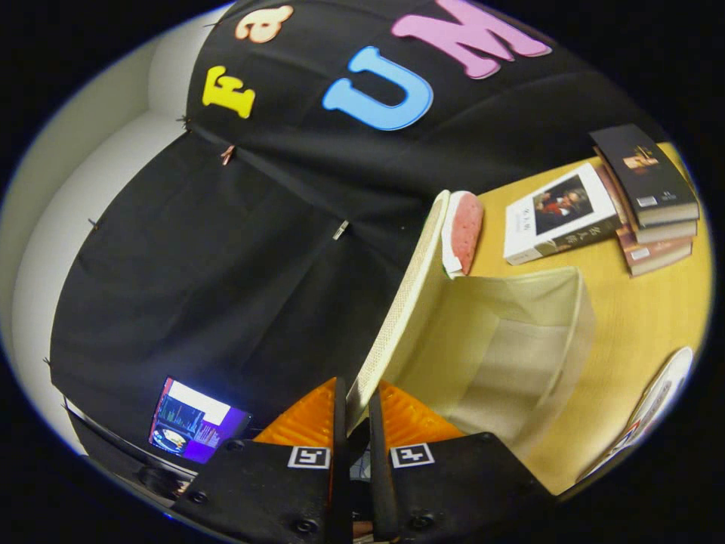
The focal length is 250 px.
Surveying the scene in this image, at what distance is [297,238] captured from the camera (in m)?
1.105

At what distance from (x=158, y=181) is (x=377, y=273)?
1319 mm

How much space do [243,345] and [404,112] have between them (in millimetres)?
1117

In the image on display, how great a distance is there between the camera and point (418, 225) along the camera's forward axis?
1.081 metres

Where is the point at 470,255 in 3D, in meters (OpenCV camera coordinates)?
(0.262, -0.047, 0.563)

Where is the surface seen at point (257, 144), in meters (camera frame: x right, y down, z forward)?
(-0.503, -0.716, 0.975)

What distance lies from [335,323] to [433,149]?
88.7 centimetres

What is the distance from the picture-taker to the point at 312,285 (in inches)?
42.36

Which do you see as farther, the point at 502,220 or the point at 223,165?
the point at 223,165

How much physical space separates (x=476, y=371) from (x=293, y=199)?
1.132m

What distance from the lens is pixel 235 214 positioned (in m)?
1.014

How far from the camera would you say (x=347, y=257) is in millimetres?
1185

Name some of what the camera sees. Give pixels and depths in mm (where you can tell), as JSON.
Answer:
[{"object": "wooden counter", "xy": [637, 317]}, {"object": "lit screen", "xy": [195, 419], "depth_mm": 566}, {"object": "pale wall", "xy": [93, 174]}]

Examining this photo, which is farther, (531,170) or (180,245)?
(180,245)

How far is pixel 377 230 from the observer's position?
1200 mm

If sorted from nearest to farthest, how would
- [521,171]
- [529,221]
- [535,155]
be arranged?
1. [529,221]
2. [535,155]
3. [521,171]

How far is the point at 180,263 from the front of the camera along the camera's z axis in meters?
0.855

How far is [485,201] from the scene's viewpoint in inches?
27.81
